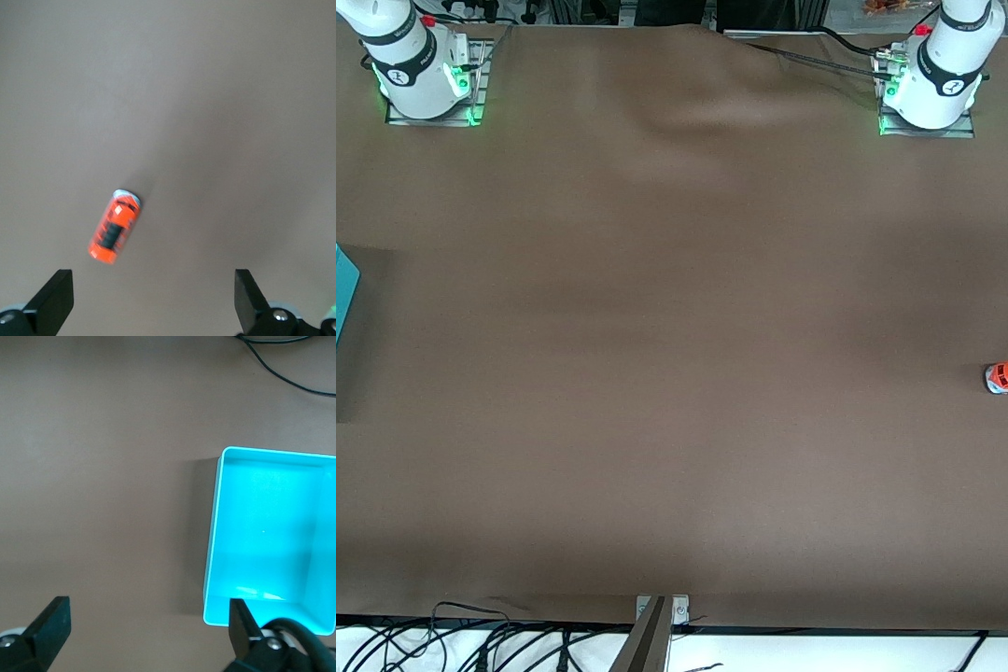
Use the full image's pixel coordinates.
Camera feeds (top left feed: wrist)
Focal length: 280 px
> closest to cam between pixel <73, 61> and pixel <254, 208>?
pixel <73, 61>
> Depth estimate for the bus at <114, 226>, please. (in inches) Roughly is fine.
18
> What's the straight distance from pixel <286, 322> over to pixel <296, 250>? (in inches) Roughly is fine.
20
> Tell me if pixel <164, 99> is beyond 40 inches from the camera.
No.
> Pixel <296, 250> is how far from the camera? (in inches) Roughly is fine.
22
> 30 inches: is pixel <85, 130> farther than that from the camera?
No.
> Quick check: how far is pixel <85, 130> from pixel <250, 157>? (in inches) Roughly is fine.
12
